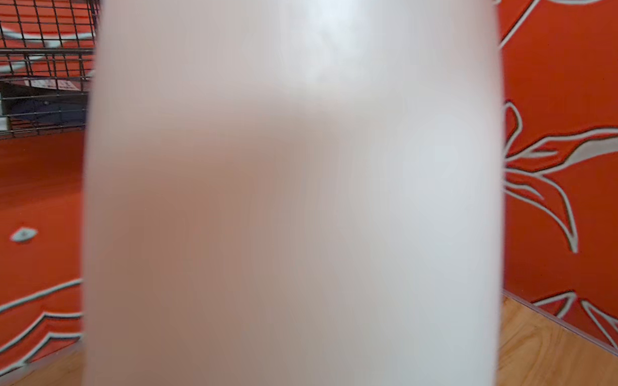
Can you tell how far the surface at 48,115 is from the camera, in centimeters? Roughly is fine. Looks like 24 centimeters.
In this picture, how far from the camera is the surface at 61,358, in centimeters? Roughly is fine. Looks like 40 centimeters.
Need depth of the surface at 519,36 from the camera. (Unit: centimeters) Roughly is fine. 48 centimeters.
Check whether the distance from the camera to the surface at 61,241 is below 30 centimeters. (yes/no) No
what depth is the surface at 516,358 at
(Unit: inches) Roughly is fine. About 16 inches from the camera.
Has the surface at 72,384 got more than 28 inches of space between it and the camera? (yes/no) No
